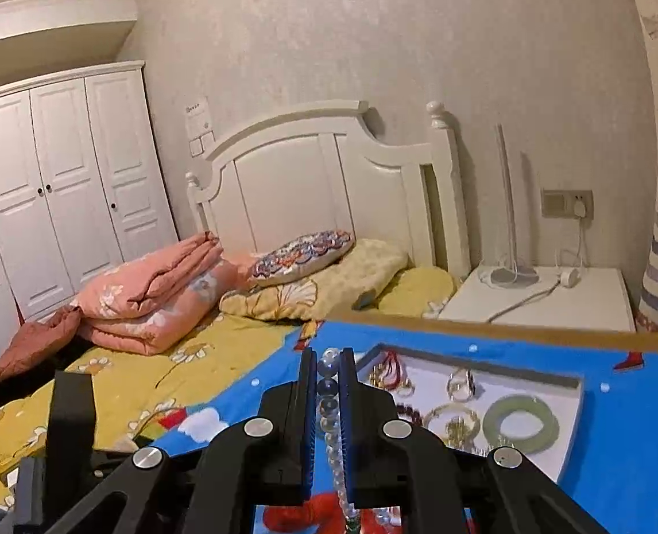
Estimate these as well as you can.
1. Estimate depth: point <270, 163>. Report lengths in mm. A rough figure will do. Digits only.
1524
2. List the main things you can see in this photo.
There is a bed with pillows and a folded pink quilt, a white wardrobe, a nightstand with a lamp, a tray of jewelry, a string of beads and a black gripper.
3. How much distance separates the camera from the folded pink quilt at pixel <152, 301> (mm)? A rough figure will do. Digits only.
1079
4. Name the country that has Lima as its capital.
Lima is the capital of Peru.
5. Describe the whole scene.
A black two-jaw gripper holds a string of pale, shiny beads over a blue patterned surface, beside a shallow tray of bracelets and other jewelry. Behind it is a bed with a white headboard, yellow floral bedding, pillows and a folded pink quilt. A white wardrobe stands on the left, and a white nightstand with a slim lamp is on the right.
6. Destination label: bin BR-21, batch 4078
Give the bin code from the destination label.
Bin BR-21
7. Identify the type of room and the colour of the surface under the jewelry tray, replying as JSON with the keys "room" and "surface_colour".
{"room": "bedroom", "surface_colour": "blue"}
8. Is the tray at pixel <568, 444> nearer than 600 millimeters to the camera or not?
yes
